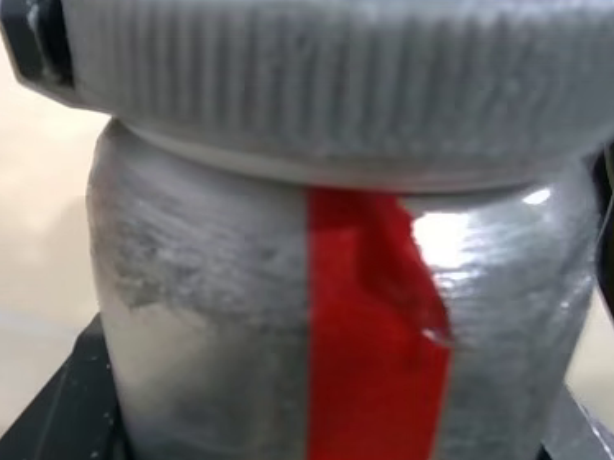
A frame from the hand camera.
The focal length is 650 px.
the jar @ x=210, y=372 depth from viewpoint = 5.4 cm
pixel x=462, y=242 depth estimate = 5.5 cm
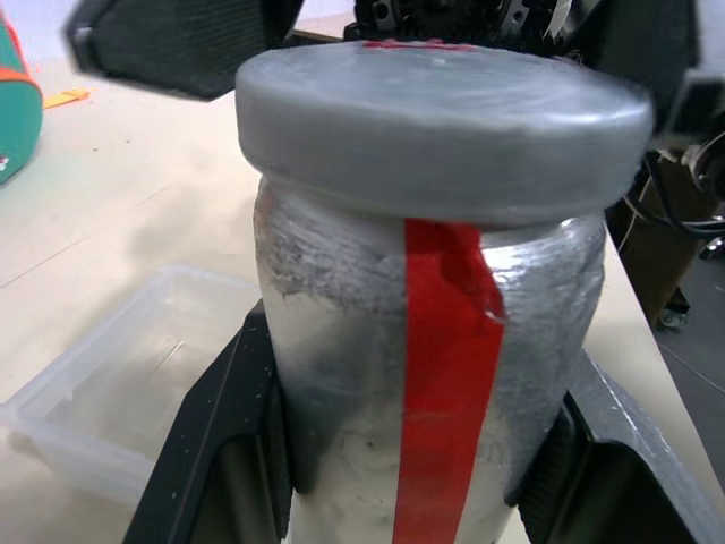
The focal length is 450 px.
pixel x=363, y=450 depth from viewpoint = 6.0 cm
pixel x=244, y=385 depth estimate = 6.4 cm
